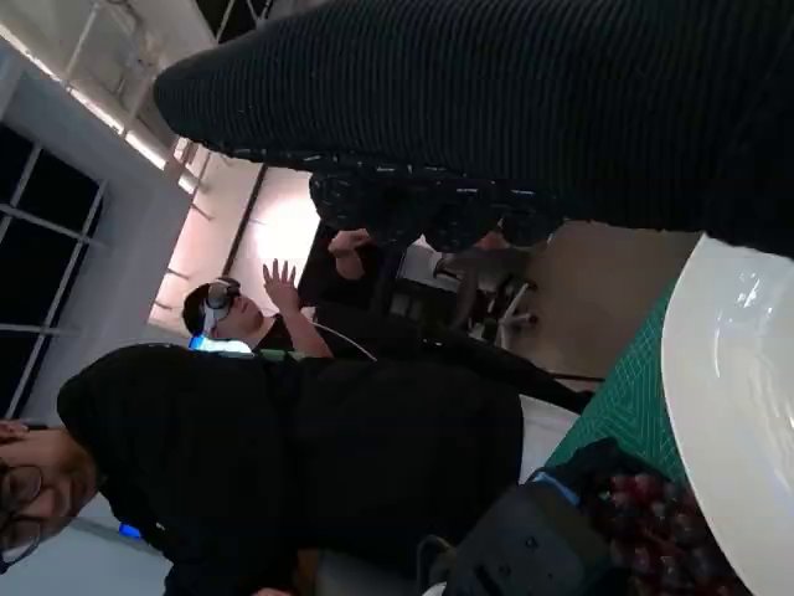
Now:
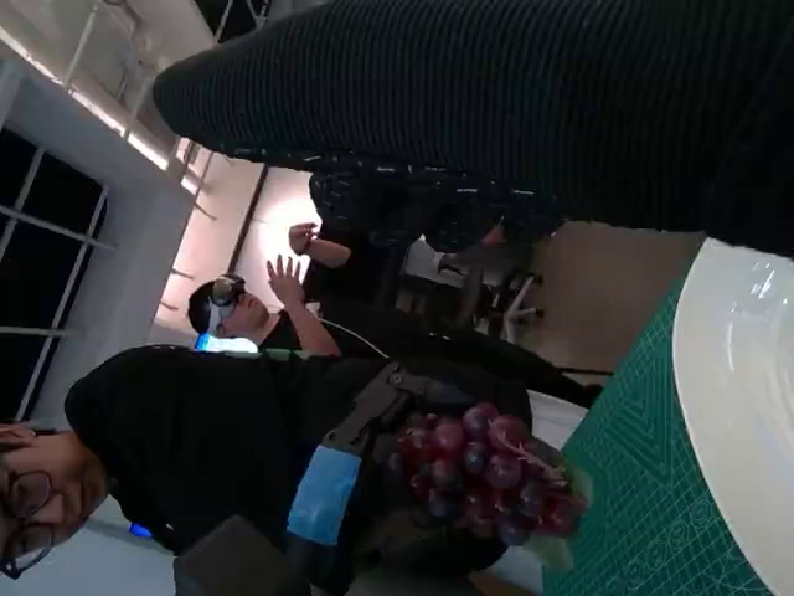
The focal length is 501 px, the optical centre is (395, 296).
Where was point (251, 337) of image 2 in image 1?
[245, 340]
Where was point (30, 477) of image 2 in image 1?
[21, 471]
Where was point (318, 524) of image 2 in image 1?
moved
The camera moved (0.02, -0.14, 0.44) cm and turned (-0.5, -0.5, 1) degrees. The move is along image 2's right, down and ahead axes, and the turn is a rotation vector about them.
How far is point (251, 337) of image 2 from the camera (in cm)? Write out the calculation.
Same point in image 1: (245, 340)
Lens distortion: small
Corrected for the turn = (245, 340) rotated by (0.5, 0.5, -1) degrees = (251, 338)
Disparity in y = 338 - 337 = 1 px, too small to triangulate
Estimated depth ≈ 123.5 cm
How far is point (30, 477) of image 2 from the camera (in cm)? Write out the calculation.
Same point in image 1: (21, 471)
Lens distortion: small
Corrected for the turn = (21, 471) rotated by (0.5, 0.5, -1) degrees = (32, 471)
Disparity in y = 471 - 477 = -6 px, too small to triangulate
Estimated depth ≈ 55.8 cm
